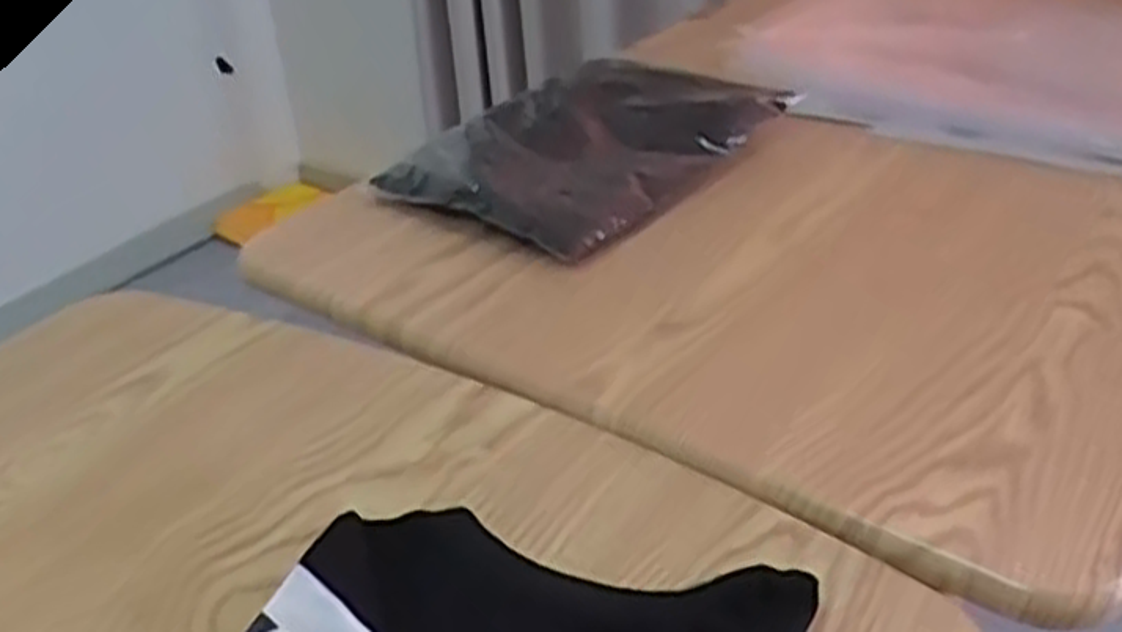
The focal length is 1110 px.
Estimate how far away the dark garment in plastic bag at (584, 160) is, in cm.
84.3
